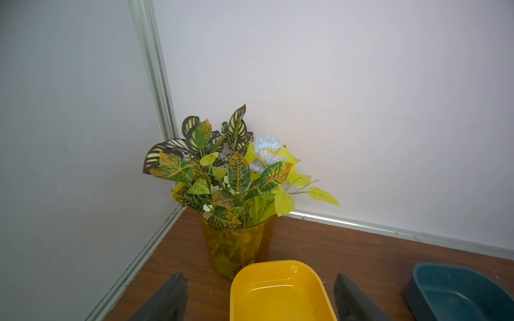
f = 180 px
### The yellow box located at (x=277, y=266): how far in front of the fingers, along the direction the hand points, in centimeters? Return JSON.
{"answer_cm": 17.5}

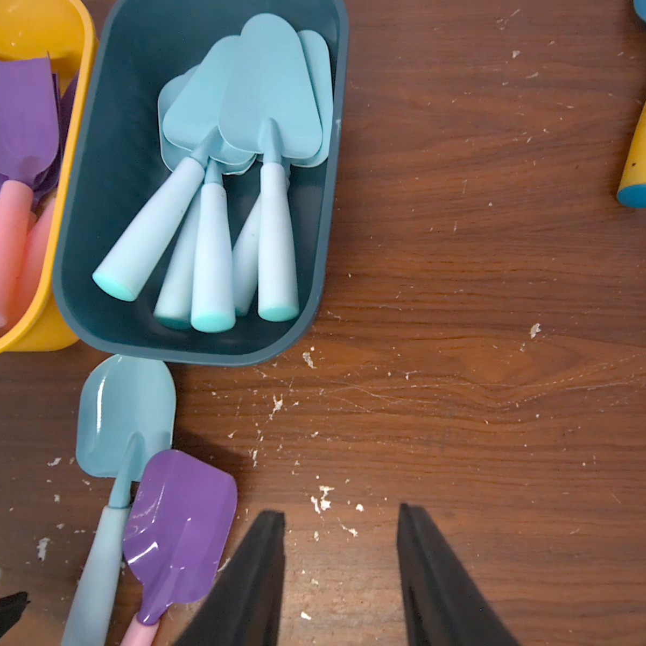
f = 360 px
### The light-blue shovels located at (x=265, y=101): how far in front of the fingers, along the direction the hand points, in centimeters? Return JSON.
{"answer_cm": 25.0}

